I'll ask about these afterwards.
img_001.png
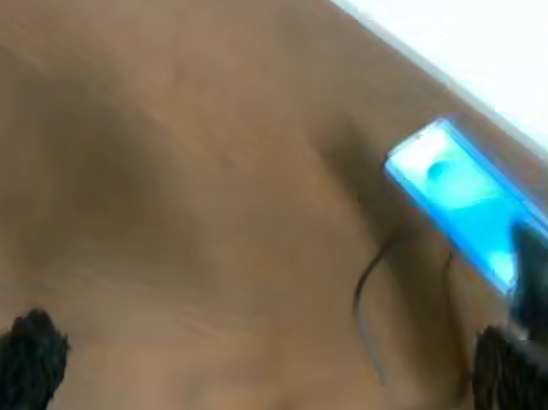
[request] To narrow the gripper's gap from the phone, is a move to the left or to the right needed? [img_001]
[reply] right
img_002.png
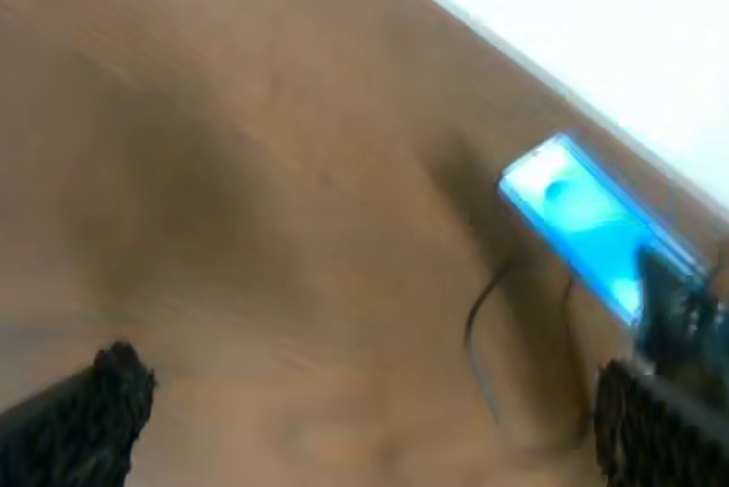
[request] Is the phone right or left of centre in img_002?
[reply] right
